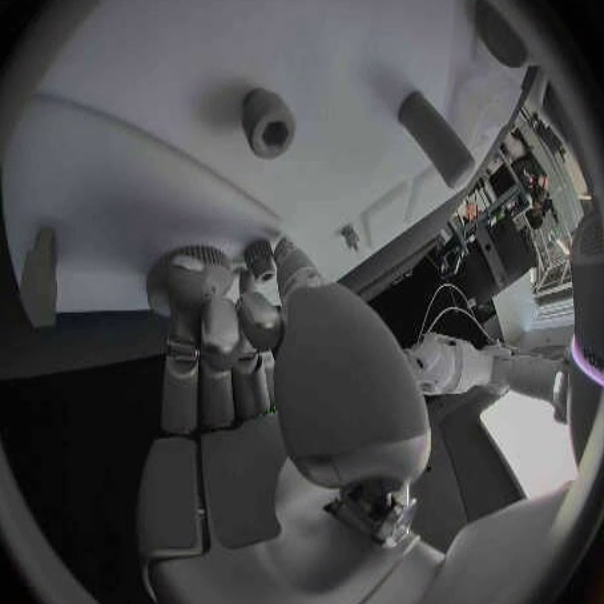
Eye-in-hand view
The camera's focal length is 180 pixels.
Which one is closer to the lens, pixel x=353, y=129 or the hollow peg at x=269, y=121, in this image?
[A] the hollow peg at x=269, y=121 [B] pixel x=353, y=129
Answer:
A
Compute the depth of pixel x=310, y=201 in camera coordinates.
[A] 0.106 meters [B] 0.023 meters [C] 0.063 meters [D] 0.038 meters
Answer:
A
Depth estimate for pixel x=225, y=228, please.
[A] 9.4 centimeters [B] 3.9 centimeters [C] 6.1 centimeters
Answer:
A
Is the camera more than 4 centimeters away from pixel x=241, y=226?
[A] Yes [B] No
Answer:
A
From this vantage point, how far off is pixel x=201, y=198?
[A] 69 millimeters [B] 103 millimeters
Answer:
A
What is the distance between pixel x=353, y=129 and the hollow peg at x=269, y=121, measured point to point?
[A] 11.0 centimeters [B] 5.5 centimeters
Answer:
B
